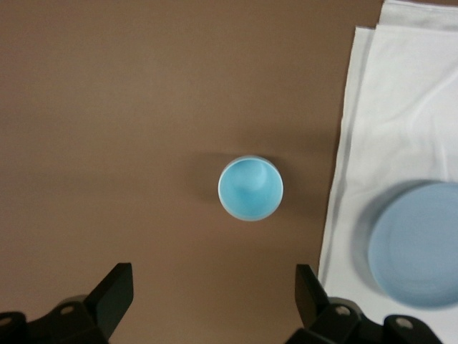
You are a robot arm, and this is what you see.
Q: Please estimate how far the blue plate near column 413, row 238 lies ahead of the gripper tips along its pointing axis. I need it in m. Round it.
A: 0.24 meters.
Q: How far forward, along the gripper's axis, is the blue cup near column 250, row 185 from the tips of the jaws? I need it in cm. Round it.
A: 24 centimeters.
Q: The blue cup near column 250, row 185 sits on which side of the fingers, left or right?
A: Right.
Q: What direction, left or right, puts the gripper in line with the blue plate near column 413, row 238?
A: Right.
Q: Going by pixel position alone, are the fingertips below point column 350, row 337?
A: No.
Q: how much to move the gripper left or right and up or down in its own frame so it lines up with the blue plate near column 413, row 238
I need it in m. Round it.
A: 0.28 meters right and 0.05 meters down.
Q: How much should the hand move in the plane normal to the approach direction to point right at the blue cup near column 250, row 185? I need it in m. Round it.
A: 0.04 meters right and 0.03 meters up.
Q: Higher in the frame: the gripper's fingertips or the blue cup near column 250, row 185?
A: The blue cup near column 250, row 185.
